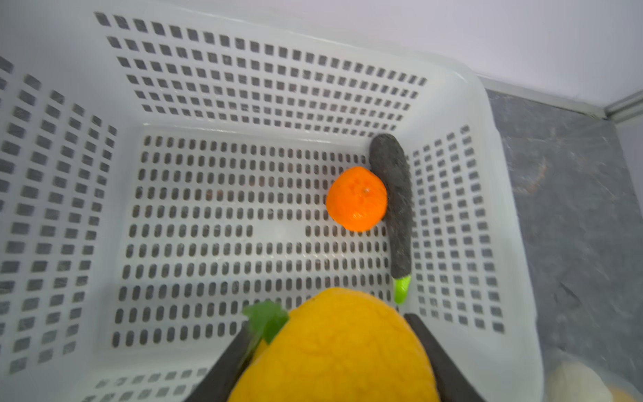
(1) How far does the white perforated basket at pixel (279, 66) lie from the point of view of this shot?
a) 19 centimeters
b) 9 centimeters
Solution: a
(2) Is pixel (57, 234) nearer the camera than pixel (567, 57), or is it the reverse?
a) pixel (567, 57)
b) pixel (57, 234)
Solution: b
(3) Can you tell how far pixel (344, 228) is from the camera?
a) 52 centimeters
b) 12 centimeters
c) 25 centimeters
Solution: c
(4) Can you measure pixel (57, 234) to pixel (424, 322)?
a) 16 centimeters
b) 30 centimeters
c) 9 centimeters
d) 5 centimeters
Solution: b
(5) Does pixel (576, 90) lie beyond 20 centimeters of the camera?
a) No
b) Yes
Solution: b
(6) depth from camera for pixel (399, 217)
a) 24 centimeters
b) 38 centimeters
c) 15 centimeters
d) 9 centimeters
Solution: a
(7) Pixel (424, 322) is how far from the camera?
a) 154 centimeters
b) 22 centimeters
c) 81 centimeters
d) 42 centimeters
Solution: b
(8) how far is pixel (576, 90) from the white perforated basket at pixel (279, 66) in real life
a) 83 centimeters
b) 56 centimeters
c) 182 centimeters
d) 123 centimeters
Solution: b
